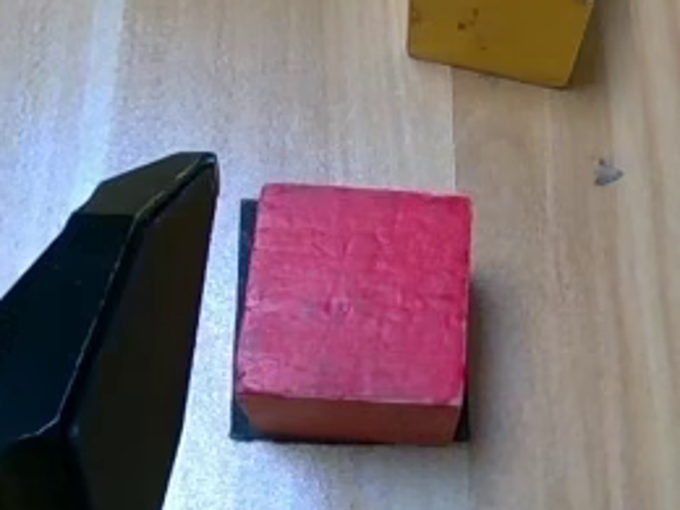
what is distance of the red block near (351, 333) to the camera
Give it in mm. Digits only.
184
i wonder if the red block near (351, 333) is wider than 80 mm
No.
